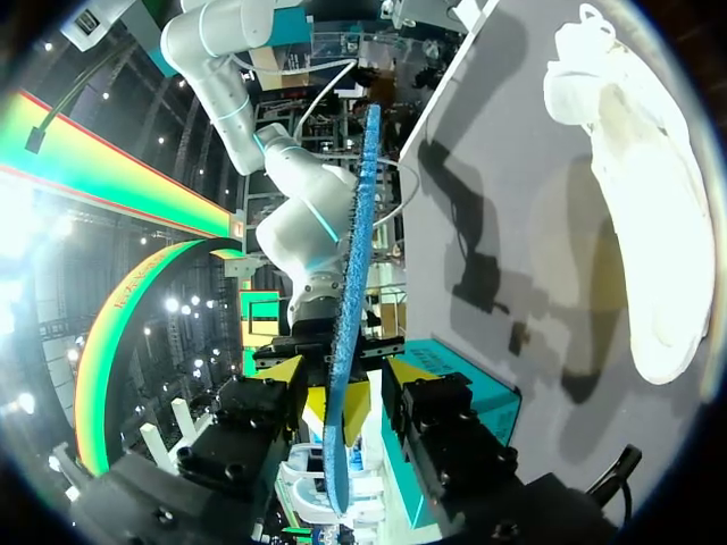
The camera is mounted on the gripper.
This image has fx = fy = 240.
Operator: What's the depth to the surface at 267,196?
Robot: 214.5 centimetres
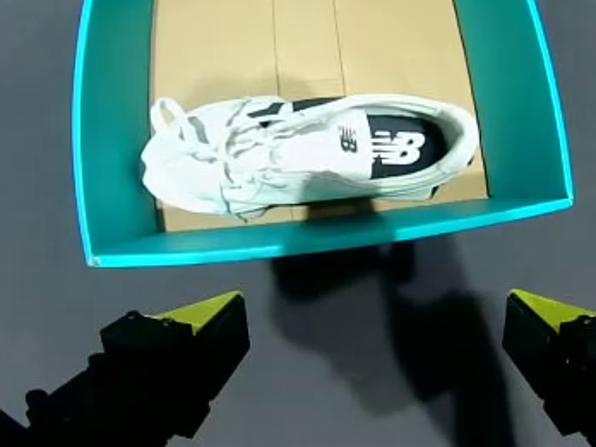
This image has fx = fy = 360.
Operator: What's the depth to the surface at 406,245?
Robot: 36.5 centimetres
